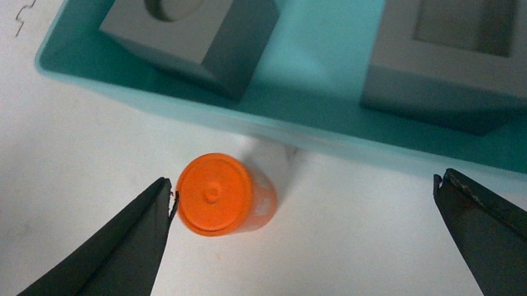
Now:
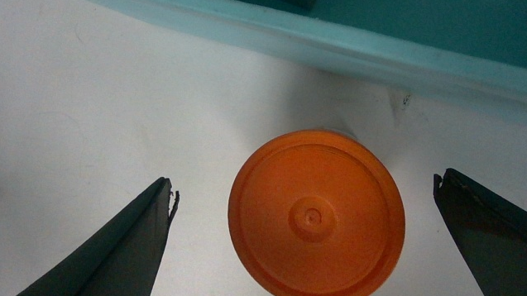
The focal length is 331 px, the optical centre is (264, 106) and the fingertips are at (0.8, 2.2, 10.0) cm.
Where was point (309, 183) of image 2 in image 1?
[212, 177]
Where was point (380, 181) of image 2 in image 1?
[241, 174]
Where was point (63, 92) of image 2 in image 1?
[82, 156]
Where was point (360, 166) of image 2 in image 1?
[234, 169]
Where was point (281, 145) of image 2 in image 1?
[201, 159]
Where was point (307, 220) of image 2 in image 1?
[210, 194]
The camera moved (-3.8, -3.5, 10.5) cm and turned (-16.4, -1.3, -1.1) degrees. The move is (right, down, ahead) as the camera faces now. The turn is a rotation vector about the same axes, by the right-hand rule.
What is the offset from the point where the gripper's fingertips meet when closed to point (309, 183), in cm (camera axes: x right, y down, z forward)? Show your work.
In image 1: (212, 177)
Lens distortion: small
Corrected for the turn = (212, 177) rotated by (16.4, 1.3, 1.1) degrees = (220, 80)
Disparity in y = 80 - 183 = -103 px
Pixels from centre = 80 - 106 = -26 px
Depth = (focal length * move down - pixels from centre * move ahead) / disparity = (331 * (-3.5) - (-26) * 10.5) / (-103) = (-1158.5 - (-273)) / (-103) = -885.5 / (-103) = 8.6 cm
Right of the camera = (x - centre x) * depth / focal length = (309 - 264) * 8.6 / 331 = 1.2 cm
Down from the camera = (y - centre y) * depth / focal length = (183 - 106) * 8.6 / 331 = 2.0 cm
From the fingertips = (right, down, depth) - fingertips = (1.2, 2.0, 8.6) - (0.8, 2.2, 10.0) = (0.4, -0.2, -1.4) cm
If I closed now, would that point be between the fingertips? yes
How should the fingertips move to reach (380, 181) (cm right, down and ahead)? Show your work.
In image 1: (241, 174)
Lens distortion: small
Corrected for the turn = (241, 174) rotated by (16.4, 1.3, 1.1) degrees = (249, 78)
Disparity in x = 249 - 380 = -131 px
Pixels from centre = 249 - 264 = -15 px
Depth = (focal length * move right - pixels from centre * move ahead) / disparity = (331 * (-3.8) - (-15) * 10.5) / (-131) = (-1257.8 - (-157.5)) / (-131) = -1100.3 / (-131) = 8.4 cm
Right of the camera = (x - centre x) * depth / focal length = (380 - 264) * 8.4 / 331 = 2.9 cm
Down from the camera = (y - centre y) * depth / focal length = (181 - 106) * 8.4 / 331 = 1.9 cm
From the fingertips = (right, down, depth) - fingertips = (2.9, 1.9, 8.4) - (0.8, 2.2, 10.0) = (2.1, -0.3, -1.6) cm
If I closed now, would that point be between the fingertips? maybe
